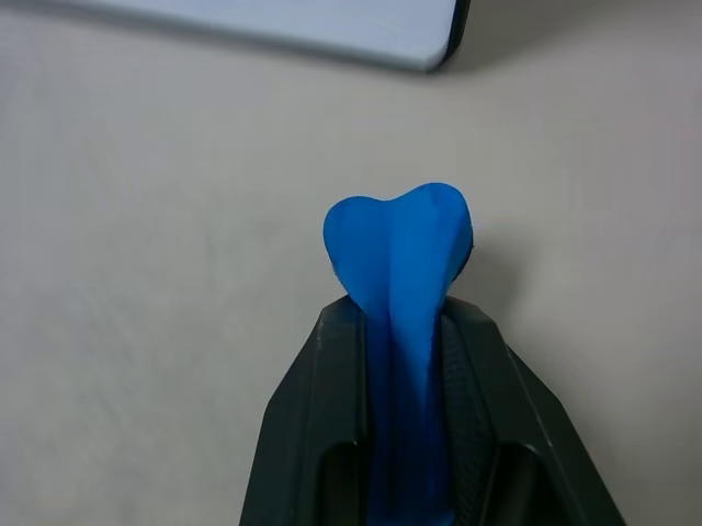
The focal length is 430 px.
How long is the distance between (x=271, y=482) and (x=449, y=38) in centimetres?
13.9

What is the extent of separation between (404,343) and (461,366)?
1.4 cm

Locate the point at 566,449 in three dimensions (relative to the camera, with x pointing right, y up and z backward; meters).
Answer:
(0.031, -0.026, -0.059)

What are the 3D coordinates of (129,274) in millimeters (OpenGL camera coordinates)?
(-65, -4, -130)

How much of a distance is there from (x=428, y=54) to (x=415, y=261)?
0.09 m

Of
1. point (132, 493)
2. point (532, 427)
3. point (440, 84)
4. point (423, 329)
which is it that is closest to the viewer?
point (532, 427)

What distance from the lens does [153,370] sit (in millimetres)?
118

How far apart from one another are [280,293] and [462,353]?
6.5 centimetres

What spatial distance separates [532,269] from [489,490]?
0.07 meters

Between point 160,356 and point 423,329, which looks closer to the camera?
point 423,329

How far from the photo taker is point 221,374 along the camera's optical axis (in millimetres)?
116

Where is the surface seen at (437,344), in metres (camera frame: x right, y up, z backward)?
(0.017, -0.015, -0.080)

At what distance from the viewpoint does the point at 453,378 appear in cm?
7.2

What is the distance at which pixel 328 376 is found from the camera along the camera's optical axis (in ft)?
0.22

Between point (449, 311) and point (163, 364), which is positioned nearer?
point (449, 311)

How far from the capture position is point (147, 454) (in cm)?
10.8

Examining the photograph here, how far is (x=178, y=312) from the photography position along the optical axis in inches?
4.89

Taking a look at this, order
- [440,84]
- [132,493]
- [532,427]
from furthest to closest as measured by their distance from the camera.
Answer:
[440,84], [132,493], [532,427]

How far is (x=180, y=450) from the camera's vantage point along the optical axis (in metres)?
0.11

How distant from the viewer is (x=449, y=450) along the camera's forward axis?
0.237 feet

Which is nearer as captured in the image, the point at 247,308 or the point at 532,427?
the point at 532,427

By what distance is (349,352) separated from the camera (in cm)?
7.1
